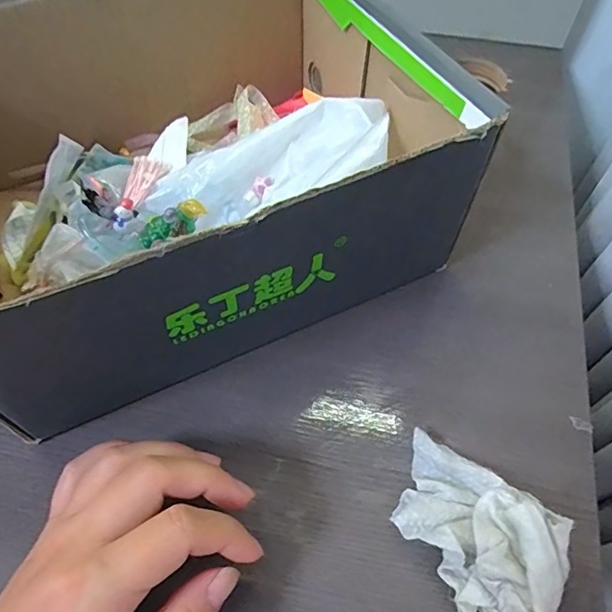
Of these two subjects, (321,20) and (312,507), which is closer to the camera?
(312,507)

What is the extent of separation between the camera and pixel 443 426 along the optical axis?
0.863ft

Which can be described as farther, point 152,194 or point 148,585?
point 152,194

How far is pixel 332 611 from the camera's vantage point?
0.207m

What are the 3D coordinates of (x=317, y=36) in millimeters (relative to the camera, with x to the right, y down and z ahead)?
(10, -210, 412)

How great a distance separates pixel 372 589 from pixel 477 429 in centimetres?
10.5

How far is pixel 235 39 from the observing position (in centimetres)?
39.7

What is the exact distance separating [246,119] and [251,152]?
2.99 inches

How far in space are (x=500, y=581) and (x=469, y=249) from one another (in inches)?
8.68

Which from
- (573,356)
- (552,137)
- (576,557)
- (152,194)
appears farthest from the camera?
(552,137)

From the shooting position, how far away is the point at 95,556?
16.6 cm

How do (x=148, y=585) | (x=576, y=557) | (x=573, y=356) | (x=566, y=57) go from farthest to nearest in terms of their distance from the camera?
(x=566, y=57), (x=573, y=356), (x=576, y=557), (x=148, y=585)

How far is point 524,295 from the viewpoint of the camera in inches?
12.56

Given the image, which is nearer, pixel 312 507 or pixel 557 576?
pixel 557 576

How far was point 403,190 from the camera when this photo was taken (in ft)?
0.784

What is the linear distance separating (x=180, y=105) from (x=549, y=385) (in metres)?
0.348

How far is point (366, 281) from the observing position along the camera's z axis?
292mm

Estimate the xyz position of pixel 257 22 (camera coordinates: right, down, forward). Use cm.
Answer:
(-3.7, -21.0, 39.3)

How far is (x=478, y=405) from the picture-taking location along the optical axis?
0.892 ft

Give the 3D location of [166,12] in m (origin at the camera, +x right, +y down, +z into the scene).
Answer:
(-0.097, -0.200, 0.362)

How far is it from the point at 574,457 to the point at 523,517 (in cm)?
7.2

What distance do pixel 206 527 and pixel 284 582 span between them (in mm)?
65

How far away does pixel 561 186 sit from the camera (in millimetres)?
386
